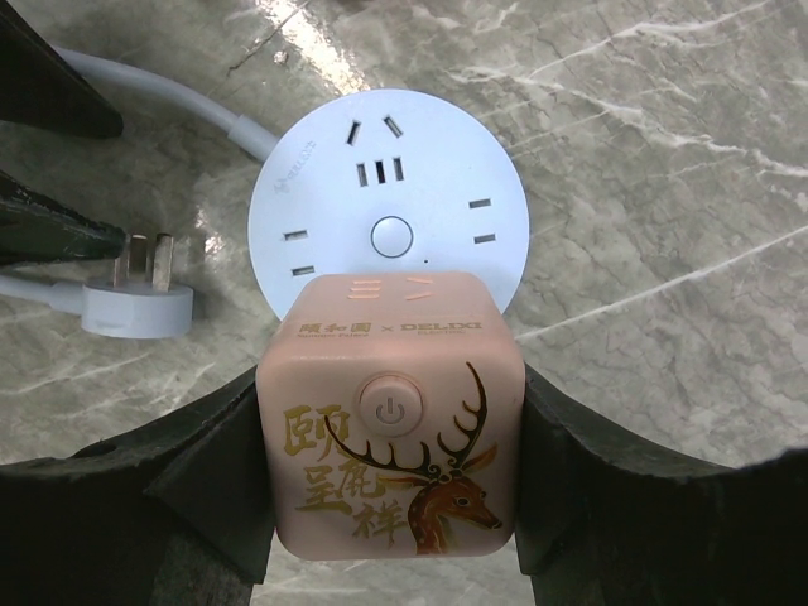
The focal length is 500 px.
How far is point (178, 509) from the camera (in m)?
0.077
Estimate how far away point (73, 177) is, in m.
0.190
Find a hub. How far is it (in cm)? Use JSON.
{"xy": [385, 208], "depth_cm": 17.5}
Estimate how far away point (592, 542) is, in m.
0.067
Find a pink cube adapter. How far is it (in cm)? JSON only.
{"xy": [392, 423], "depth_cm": 10.2}
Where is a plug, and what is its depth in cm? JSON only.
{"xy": [133, 303], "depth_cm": 16.8}
